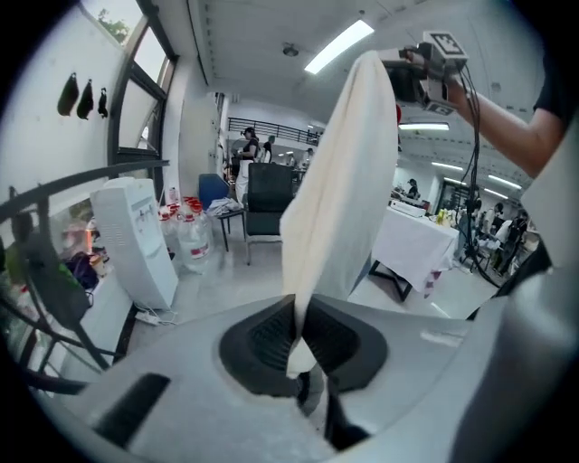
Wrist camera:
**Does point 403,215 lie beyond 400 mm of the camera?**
Yes.

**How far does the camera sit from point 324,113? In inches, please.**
Point 324,113 sits about 125.0 in away.

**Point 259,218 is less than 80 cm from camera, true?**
No.

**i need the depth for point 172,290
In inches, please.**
The camera is 30.3 in from point 172,290.

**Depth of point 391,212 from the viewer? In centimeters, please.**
It's roughly 102.9 cm from the lens.

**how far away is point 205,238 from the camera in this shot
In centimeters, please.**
Depth: 108.4 cm.

